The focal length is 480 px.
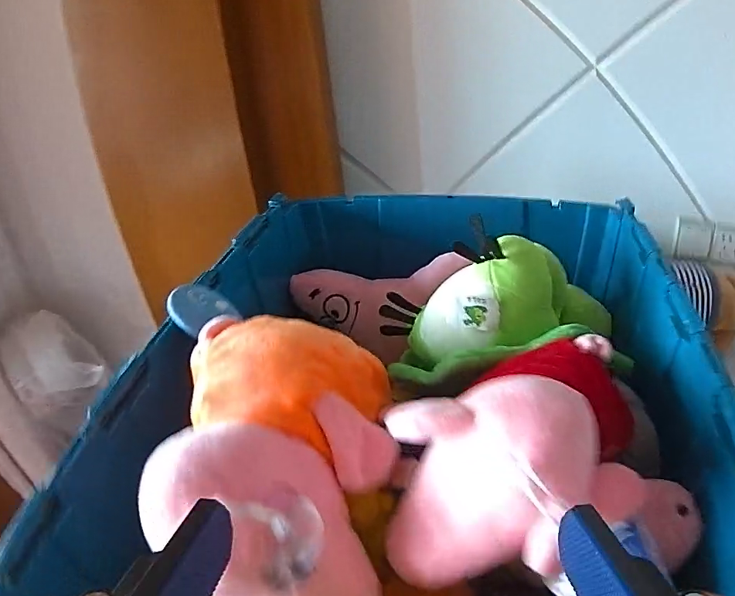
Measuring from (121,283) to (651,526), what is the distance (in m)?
1.21

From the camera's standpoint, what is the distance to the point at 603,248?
19.11 inches

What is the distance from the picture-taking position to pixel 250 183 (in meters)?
0.72

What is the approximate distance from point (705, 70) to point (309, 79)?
65.0 cm

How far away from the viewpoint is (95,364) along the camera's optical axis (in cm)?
104.4

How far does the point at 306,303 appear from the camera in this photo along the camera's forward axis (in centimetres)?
52.4

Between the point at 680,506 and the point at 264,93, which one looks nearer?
the point at 680,506

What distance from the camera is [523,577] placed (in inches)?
7.82

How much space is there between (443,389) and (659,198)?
0.67 m

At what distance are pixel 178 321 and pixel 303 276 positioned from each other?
0.21m

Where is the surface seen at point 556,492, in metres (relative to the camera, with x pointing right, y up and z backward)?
(0.071, -0.071, -0.158)

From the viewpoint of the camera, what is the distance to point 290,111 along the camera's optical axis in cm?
69.8

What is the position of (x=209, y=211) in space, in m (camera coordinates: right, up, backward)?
(-0.261, 0.151, -0.756)

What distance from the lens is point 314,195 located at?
0.77m

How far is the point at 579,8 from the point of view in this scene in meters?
0.60

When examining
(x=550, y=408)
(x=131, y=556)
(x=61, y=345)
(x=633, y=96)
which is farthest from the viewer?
(x=61, y=345)

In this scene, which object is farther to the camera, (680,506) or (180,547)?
(680,506)

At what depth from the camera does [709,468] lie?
0.21m

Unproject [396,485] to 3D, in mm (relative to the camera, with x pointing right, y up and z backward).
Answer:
(15, -95, -227)

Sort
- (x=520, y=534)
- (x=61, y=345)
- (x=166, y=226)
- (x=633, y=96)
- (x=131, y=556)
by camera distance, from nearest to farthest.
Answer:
1. (x=520, y=534)
2. (x=131, y=556)
3. (x=633, y=96)
4. (x=166, y=226)
5. (x=61, y=345)

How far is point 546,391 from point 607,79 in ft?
2.26

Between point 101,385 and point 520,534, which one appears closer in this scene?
point 520,534

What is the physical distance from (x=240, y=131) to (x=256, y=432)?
1.908 feet
